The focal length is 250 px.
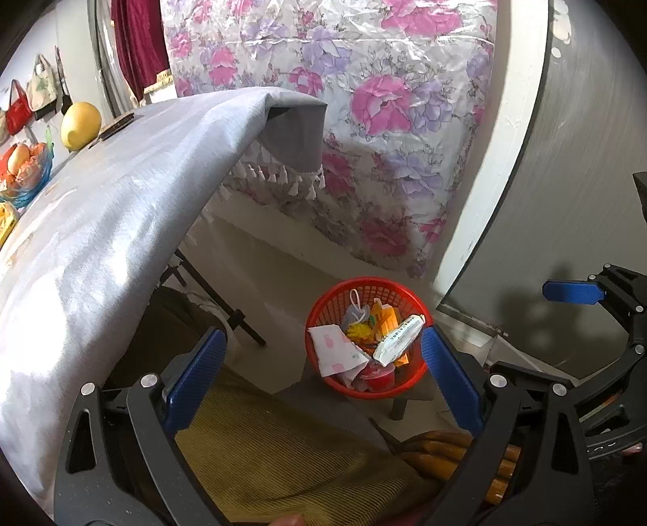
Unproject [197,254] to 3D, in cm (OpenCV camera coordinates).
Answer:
(-60.2, -2.1, 107.5)

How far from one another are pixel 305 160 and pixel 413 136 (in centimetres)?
16.7

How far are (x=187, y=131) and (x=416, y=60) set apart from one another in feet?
0.971

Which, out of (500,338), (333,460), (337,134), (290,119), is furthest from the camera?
(500,338)

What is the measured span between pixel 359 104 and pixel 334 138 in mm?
96

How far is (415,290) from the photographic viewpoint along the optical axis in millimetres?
718

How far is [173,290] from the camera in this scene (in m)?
0.274

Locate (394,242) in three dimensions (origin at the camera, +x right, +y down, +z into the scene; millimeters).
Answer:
(142, -35, 492)

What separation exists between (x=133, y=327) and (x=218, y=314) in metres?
0.524

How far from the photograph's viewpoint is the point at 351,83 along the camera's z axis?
32.3 centimetres

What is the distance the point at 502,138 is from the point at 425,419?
0.751 metres

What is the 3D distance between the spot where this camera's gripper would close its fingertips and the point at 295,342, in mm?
720

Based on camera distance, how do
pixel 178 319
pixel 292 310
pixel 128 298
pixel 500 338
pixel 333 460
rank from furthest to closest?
pixel 292 310, pixel 500 338, pixel 178 319, pixel 333 460, pixel 128 298

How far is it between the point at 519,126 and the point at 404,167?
22.1 cm

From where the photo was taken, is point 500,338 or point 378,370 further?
point 500,338

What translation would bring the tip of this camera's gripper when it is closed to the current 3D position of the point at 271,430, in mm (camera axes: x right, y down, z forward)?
(-40, 94, 22)

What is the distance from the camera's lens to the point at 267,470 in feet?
0.396

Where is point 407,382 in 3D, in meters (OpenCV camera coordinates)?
(0.123, 0.185, 0.326)

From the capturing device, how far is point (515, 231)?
41.4cm

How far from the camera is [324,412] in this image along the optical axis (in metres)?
0.304

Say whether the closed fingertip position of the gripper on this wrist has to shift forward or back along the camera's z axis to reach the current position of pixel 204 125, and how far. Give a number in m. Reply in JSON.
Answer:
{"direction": "forward", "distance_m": 0.030}

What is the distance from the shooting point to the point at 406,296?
0.418m

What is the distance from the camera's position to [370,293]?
1.484 feet

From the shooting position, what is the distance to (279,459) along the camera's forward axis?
12.9 centimetres

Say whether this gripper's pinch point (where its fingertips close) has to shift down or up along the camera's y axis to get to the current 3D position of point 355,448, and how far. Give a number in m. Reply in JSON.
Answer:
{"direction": "down", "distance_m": 0.119}

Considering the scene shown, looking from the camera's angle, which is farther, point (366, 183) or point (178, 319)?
point (366, 183)

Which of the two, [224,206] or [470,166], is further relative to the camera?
[224,206]
